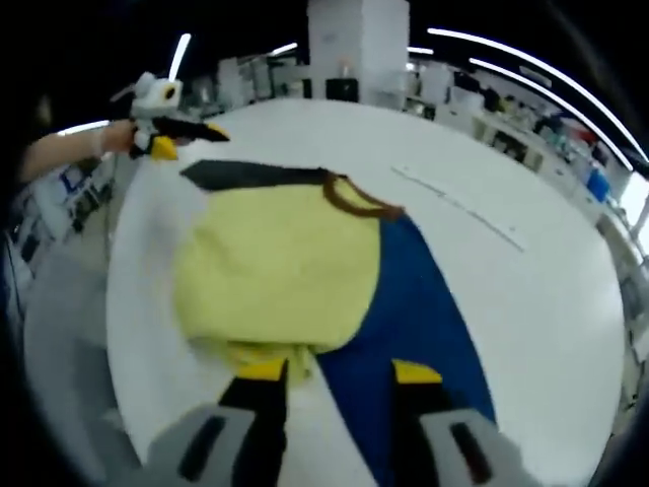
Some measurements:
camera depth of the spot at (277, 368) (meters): 0.101
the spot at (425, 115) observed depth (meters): 2.556
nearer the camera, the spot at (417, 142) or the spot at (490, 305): spot at (490, 305)
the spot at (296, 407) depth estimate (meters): 0.140
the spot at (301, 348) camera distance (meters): 0.161
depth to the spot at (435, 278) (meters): 0.213
